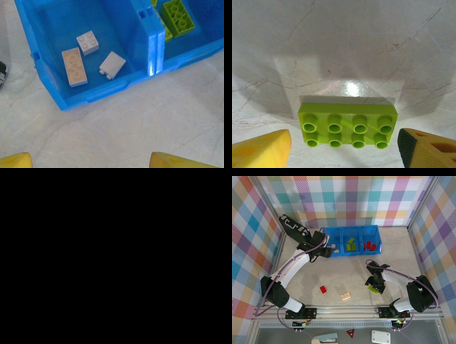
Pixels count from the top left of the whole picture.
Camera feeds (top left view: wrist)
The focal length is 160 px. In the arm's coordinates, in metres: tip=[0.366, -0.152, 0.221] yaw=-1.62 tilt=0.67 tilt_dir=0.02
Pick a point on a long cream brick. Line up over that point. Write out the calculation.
Long cream brick: pixel (74, 66)
Spot straight below the gripper: (96, 143)
Gap right in the picture ≈ -0.036 m
Gap up in the picture ≈ 0.133 m
Picture right, in the arm's axes = (cos(yaw), sin(yaw)) = (cos(-1.62), sin(-1.62)) = (-0.049, -0.999)
Picture up, in the arm's axes = (-sin(yaw), cos(yaw)) = (0.999, -0.049)
Move = gap right × picture right + gap up × picture up = -0.036 × (-0.049, -0.999) + 0.133 × (0.999, -0.049) = (0.135, 0.029) m
Target = tip + move = (0.366, -0.152) + (0.135, 0.029) = (0.501, -0.123) m
Length of the move = √(0.135² + 0.029²) = 0.138 m
Lined up to begin with (within 0.02 m)? 0.138 ≥ 0.02, so no
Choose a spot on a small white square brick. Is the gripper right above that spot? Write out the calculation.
Small white square brick: pixel (88, 42)
Spot straight below the gripper: (96, 143)
Gap right in the picture ≈ -0.011 m
Gap up in the picture ≈ 0.179 m
Picture right, in the arm's axes = (cos(yaw), sin(yaw)) = (cos(-1.62), sin(-1.62)) = (-0.049, -0.999)
Picture up, in the arm's axes = (-sin(yaw), cos(yaw)) = (0.999, -0.049)
Move = gap right × picture right + gap up × picture up = -0.011 × (-0.049, -0.999) + 0.179 × (0.999, -0.049) = (0.179, 0.002) m
Target = tip + move = (0.366, -0.152) + (0.179, 0.002) = (0.545, -0.150) m
Length of the move = √(0.179² + 0.002²) = 0.179 m
Lined up (within 0.02 m)? 0.179 ≥ 0.02, so no
